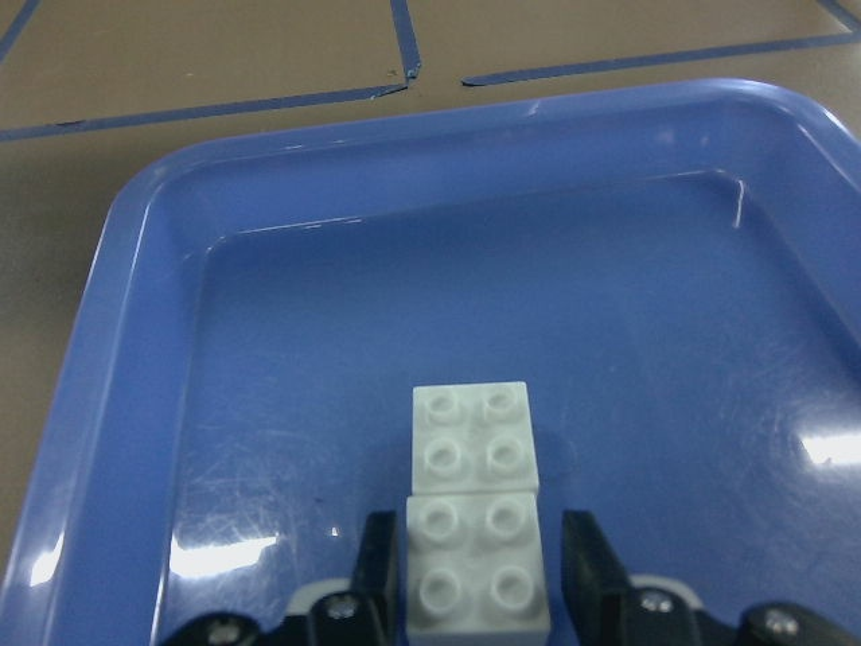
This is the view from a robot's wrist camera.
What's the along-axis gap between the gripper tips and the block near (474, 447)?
around 8 millimeters
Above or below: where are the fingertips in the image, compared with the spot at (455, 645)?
above
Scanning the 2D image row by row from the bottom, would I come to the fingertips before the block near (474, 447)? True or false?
true
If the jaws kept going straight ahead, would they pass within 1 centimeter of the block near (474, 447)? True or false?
false
